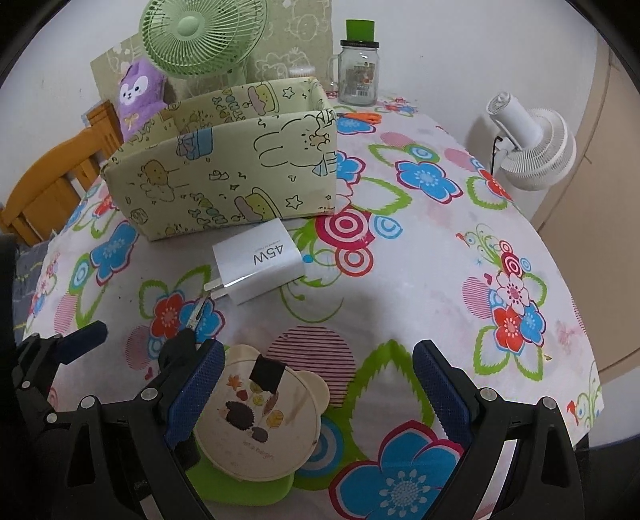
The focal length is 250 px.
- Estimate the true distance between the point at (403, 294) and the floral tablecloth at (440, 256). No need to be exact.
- Approximately 2 inches
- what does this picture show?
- A gripper's view of a flower-patterned table with a cartoon-print storage bin, a white charger and a few small household items on it.
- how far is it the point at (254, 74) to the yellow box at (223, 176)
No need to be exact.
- Approximately 18 inches
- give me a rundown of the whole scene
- A table with a bright floral cloth holds a pale yellow cartoon-print bin, a white 45W charger, a glass jar with a green lid and a round item with a bear-like face. A green fan and a purple plush toy are behind the bin, and a white fan is off to the right. Black gripper parts with blue pads come in from the lower left and right.
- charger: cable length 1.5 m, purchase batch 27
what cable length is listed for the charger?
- The charger's cable length is listed as 1.5 m.
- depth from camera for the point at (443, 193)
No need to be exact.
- Approximately 9 inches
